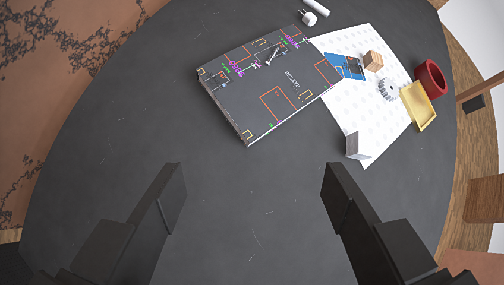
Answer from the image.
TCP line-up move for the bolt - 3 cm to the right and 7 cm up
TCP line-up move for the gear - 27 cm to the right and 3 cm up
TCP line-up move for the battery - 14 cm to the right and 19 cm up
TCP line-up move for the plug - 11 cm to the right and 15 cm up
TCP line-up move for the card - 18 cm to the right and 6 cm up
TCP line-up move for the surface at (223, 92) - 4 cm to the left and 2 cm up
